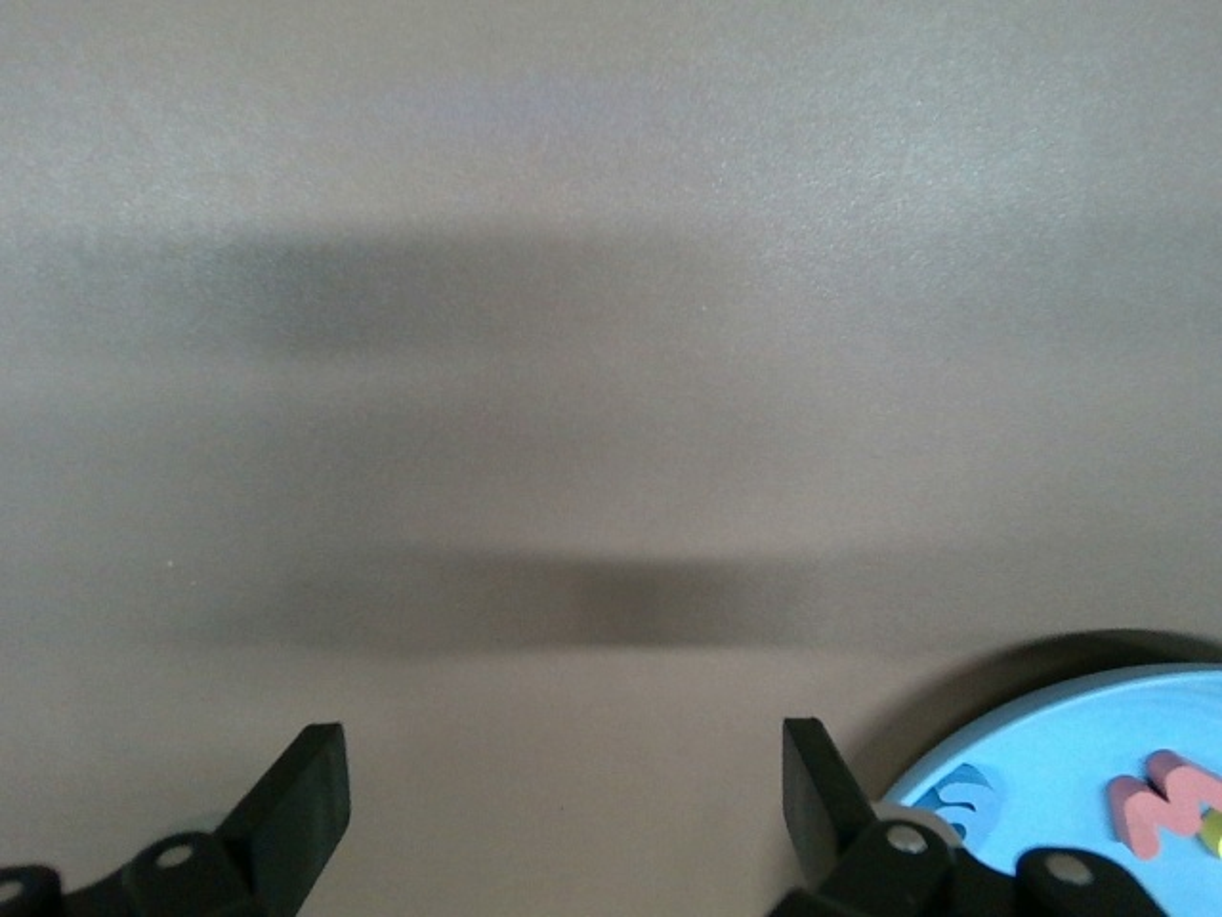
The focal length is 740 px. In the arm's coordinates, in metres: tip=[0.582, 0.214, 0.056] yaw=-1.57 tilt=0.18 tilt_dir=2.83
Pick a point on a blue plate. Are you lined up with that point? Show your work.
Blue plate: at (1070, 765)
Where the gripper would land: (587, 605)
Offset right in the picture ≈ 0.148 m
Offset up in the picture ≈ -0.051 m
Picture right, in the arm's axes = (cos(yaw), sin(yaw)) = (cos(-1.57), sin(-1.57)) = (0.001, -1.000)
Picture up, in the arm's axes = (-sin(yaw), cos(yaw)) = (1.000, 0.001)
Move = offset right · picture right + offset up · picture up = 0.148 · (0.001, -1.000) + (-0.051) · (1.000, 0.001) = (-0.051, -0.148) m
Target = tip + move = (0.582, 0.214) + (-0.051, -0.148) = (0.531, 0.066) m
Distance to move = √((-0.051)² + (-0.148)²) = 0.157 m
Lined up (within 0.02 m)? 0.157 ≥ 0.02, so no
